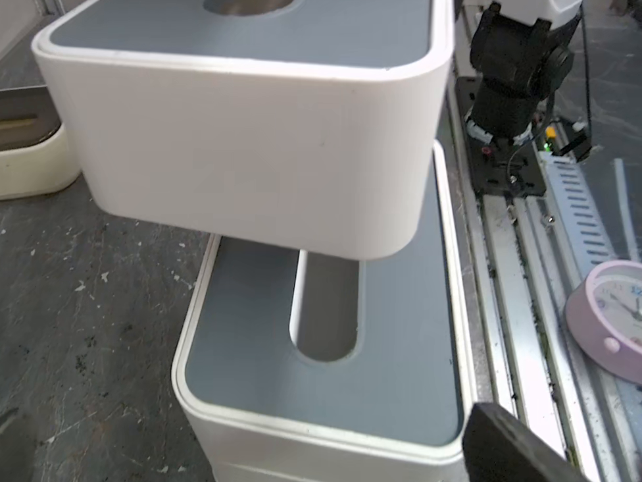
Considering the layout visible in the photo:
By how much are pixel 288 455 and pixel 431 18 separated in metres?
0.163

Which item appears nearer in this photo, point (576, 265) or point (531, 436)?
point (531, 436)

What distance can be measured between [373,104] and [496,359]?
1.109ft

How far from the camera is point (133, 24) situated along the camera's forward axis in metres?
0.116

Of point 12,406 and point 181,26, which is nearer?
point 181,26

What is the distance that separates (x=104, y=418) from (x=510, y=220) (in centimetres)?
41.2

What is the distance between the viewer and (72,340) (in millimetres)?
376

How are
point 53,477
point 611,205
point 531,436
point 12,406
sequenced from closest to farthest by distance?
1. point 531,436
2. point 53,477
3. point 12,406
4. point 611,205

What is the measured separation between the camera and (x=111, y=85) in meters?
0.106

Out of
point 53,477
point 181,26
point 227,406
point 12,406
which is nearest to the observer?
point 181,26

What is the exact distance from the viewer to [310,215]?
127 mm

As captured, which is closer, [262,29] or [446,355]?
[262,29]

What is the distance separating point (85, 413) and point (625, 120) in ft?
2.123

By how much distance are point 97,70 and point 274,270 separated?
0.427 ft

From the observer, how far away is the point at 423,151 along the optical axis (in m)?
0.118

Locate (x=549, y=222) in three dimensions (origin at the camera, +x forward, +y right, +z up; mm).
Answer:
(476, 220, 20)

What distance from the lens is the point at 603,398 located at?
0.378 m

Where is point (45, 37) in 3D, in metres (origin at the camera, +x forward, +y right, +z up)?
(0.112, -0.079, 0.055)

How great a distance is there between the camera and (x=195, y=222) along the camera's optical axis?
0.448 feet

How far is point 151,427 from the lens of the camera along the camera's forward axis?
34.2 centimetres

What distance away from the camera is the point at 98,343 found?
37.6 centimetres

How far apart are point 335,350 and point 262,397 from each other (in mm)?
36

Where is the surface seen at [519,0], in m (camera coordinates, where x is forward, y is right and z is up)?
(0.416, 0.178, 0.207)
